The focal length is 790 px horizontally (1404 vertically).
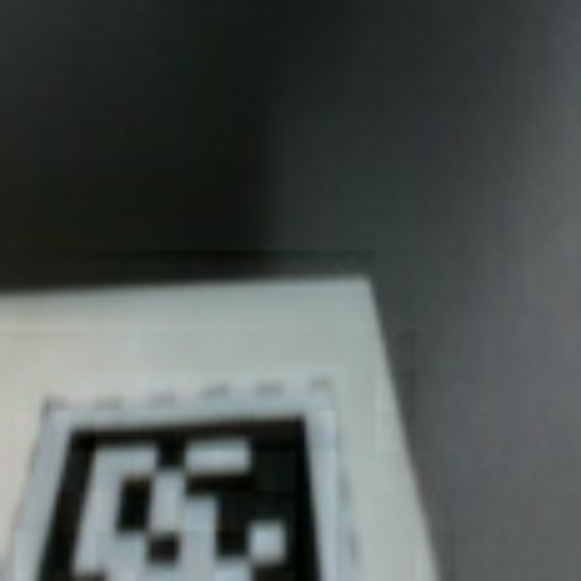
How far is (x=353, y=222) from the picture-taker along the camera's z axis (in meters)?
0.11

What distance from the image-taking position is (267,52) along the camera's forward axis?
0.10m

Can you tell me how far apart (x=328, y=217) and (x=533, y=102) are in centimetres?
3.0

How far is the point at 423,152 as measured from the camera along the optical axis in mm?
110

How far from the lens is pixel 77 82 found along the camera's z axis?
103 mm

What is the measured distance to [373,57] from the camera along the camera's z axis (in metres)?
0.11

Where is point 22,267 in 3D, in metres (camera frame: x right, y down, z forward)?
(-0.037, -0.002, 0.107)

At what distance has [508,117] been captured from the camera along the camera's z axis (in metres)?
0.11

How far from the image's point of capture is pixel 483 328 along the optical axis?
0.381 ft

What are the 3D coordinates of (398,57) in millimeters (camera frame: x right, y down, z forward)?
(15, -18, 107)

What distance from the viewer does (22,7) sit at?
0.328 ft

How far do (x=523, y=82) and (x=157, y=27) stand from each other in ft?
0.16

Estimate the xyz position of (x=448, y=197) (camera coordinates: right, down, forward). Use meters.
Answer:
(0.022, -0.007, 0.112)

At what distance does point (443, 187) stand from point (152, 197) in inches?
1.59

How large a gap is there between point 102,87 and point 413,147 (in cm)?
4.2

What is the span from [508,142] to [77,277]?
0.06 meters

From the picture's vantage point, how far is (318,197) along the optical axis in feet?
0.36

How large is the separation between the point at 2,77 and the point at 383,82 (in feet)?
0.17
